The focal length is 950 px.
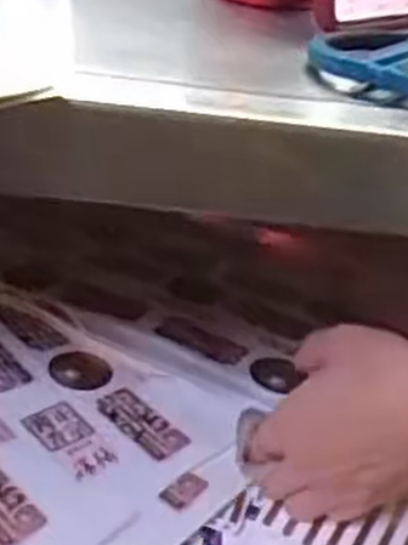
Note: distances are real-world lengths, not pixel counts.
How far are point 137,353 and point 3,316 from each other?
0.311 feet

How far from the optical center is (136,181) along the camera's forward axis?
0.373 meters

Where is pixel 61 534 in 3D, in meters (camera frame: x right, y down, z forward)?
(-0.073, 0.135, 0.490)

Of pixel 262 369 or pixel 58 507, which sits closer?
pixel 58 507

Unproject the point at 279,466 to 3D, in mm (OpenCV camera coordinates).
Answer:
(40, 101, 492)

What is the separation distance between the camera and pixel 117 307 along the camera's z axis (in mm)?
642

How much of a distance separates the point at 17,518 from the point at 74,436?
6.7 cm

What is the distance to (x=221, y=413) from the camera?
56.6 centimetres

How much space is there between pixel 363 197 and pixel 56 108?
0.409ft

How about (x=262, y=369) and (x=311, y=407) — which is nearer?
(x=311, y=407)

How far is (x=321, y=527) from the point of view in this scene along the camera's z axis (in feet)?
1.676

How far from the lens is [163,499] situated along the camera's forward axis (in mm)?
519

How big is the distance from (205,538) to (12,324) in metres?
0.200

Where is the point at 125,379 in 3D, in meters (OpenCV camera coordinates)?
(-0.048, 0.066, 0.590)

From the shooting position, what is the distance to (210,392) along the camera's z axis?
22.88 inches

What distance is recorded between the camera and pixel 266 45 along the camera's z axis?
0.467 meters

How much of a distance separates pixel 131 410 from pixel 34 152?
24.6cm

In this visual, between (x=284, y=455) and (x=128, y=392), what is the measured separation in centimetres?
13.3

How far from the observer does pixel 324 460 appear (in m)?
0.464

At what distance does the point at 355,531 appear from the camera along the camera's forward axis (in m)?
0.509
